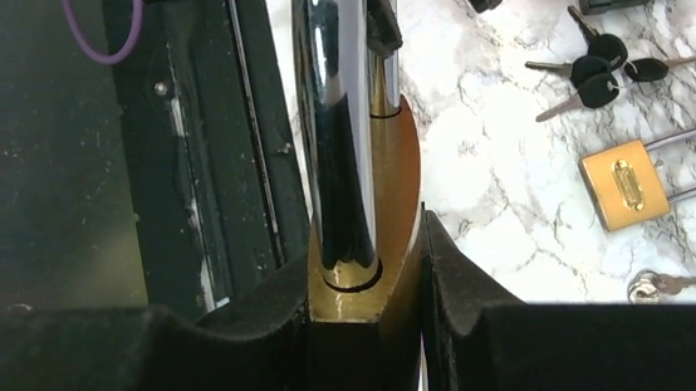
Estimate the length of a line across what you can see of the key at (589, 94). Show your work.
Physical size ≈ 6.1 cm
Endpoints: (539, 114), (618, 83)
Size in pixels = √((618 - 539)² + (114 - 83)²) = 85 px
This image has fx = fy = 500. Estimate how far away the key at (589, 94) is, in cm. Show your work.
Distance = focal length × physical size / size in pixels = 500 × 6.1 / 85 = 35.9 cm
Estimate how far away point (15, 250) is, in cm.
46.3
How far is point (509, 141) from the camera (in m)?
0.387
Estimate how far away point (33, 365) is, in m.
0.032
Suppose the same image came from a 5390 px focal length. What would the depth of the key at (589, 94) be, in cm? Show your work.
Distance = focal length × physical size / size in pixels = 5390 × 6.1 / 85 = 386.8 cm
